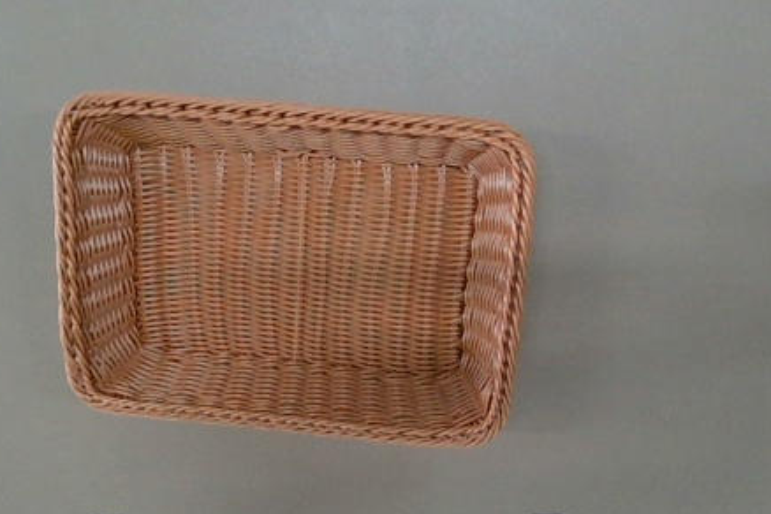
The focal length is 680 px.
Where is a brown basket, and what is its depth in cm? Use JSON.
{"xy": [289, 115], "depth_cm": 44.4}
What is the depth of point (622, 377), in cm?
56.4
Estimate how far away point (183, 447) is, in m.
0.597
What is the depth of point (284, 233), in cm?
54.7
